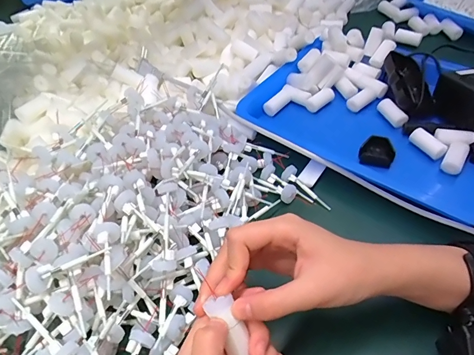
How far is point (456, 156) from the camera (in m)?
0.413
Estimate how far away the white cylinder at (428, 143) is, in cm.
43.5
